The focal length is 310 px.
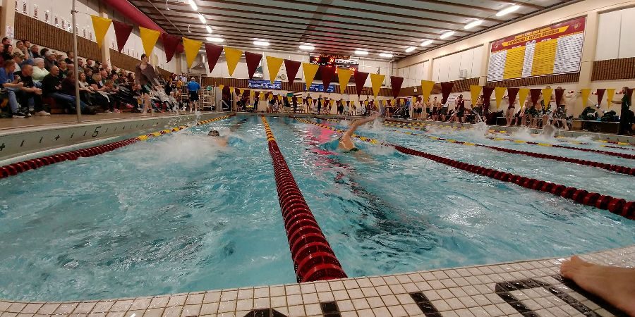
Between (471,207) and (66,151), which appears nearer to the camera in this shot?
(471,207)

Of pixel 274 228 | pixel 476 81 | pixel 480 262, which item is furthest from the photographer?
pixel 476 81

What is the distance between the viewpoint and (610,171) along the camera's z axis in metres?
4.66

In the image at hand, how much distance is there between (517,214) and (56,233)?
3.49 meters

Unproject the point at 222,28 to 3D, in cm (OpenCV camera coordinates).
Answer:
(-487, -669, 1616)

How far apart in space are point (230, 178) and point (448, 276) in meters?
3.03

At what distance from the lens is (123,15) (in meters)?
12.8

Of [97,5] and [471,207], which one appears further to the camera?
[97,5]

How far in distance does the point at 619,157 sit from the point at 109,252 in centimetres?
816

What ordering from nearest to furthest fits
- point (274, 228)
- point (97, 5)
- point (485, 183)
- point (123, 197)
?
1. point (274, 228)
2. point (123, 197)
3. point (485, 183)
4. point (97, 5)

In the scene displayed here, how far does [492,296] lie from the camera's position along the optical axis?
0.94 m

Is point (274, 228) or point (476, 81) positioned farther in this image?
point (476, 81)

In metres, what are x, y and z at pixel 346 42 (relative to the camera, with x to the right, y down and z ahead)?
(1.69, -6.70, 18.16)

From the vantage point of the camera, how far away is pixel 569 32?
465 inches

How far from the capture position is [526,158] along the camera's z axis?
5.58m

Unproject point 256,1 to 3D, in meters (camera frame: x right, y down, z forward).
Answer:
(-2.38, -6.15, 12.27)

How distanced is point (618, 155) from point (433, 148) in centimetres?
335

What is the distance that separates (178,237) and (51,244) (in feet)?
2.29

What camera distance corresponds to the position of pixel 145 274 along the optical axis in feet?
5.26

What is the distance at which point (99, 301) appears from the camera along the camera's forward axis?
0.85 metres

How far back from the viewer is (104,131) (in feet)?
17.7

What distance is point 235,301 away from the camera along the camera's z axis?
2.84 feet

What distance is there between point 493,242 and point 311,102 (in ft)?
70.9
